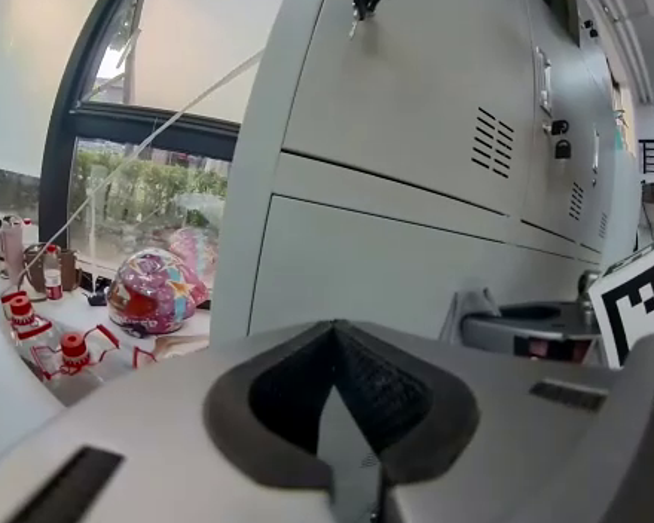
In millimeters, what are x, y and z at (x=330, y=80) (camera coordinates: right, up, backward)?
(2, 128, -127)

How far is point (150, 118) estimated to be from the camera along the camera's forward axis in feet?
1.920

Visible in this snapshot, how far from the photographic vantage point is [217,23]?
0.565 metres

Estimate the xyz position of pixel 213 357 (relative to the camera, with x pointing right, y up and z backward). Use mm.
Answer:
(-41, -36, -77)

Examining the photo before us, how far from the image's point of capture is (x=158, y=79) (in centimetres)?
60.1

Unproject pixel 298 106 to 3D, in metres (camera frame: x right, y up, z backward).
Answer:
(-0.021, 0.105, -0.128)

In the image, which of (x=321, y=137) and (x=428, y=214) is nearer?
(x=321, y=137)

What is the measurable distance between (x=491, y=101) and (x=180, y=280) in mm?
862

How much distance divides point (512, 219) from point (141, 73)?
4.272ft

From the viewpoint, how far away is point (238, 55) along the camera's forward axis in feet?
2.111

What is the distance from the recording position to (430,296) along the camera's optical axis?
0.689 feet

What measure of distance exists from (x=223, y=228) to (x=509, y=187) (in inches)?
11.34

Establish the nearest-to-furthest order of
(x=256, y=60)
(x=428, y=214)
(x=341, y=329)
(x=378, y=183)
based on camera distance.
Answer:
(x=341, y=329) < (x=378, y=183) < (x=428, y=214) < (x=256, y=60)

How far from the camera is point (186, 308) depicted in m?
0.687

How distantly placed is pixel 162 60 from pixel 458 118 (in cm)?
115.8

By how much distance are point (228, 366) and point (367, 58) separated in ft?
0.682

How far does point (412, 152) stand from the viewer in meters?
0.160

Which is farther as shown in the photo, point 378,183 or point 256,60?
point 256,60

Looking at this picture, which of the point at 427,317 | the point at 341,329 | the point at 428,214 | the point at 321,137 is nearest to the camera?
the point at 341,329

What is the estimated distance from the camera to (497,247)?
0.220m

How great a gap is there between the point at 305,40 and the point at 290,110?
5.8 cm

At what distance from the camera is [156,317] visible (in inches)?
24.35

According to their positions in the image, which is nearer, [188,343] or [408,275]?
[408,275]
